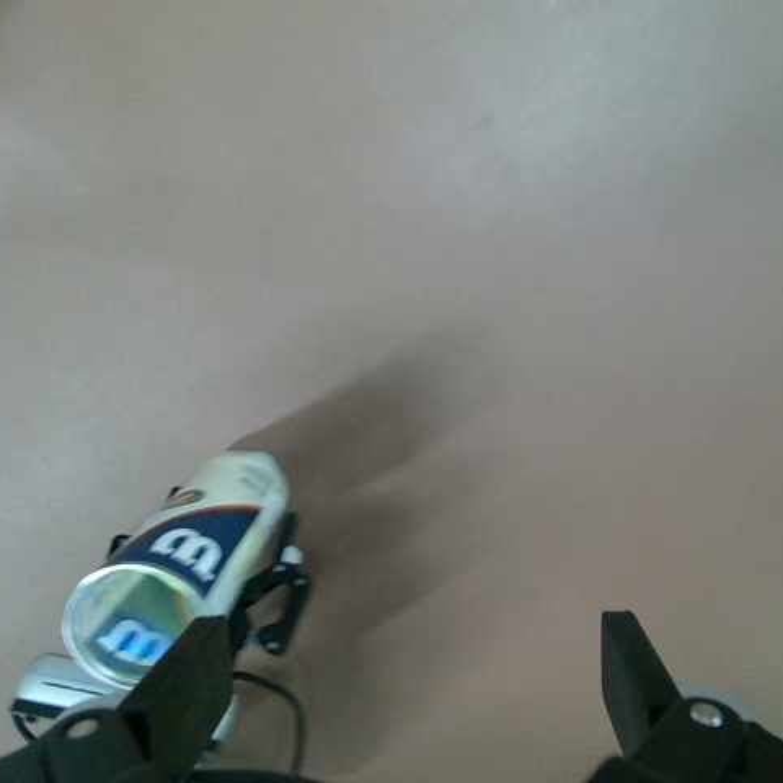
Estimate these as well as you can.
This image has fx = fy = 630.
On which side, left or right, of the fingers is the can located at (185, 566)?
left
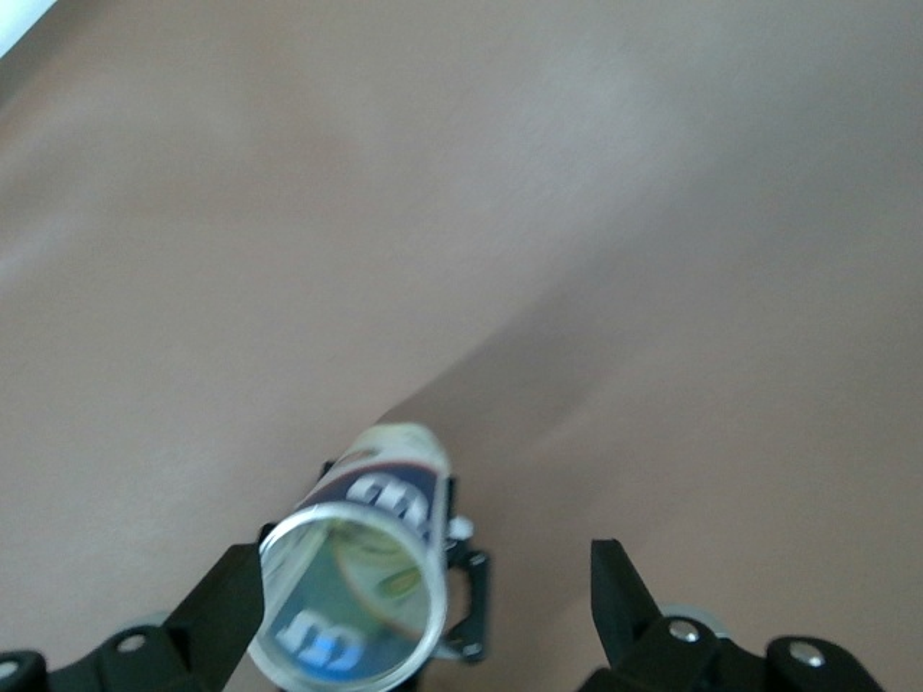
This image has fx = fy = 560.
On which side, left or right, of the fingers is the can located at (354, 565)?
left
